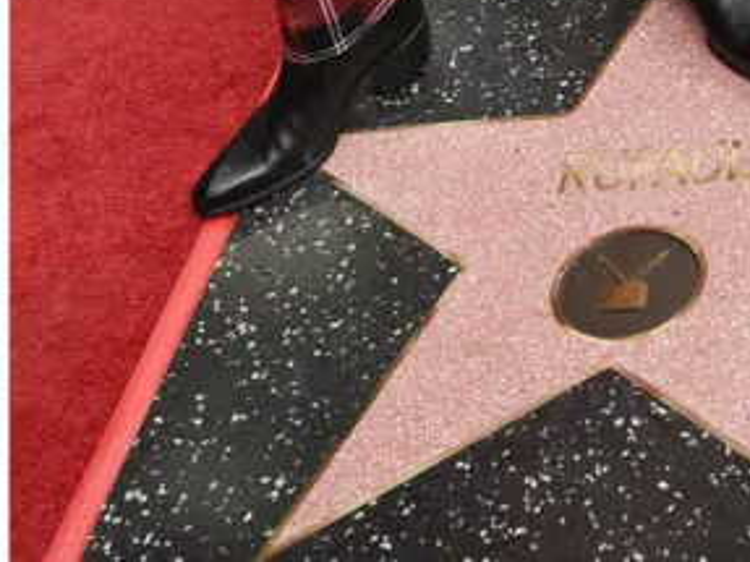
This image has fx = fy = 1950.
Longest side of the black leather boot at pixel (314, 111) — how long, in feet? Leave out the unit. 1.0
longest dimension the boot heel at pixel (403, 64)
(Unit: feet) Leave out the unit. 0.3
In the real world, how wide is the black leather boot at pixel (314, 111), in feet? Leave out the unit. 0.3
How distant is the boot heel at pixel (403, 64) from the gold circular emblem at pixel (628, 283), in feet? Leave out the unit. 1.3
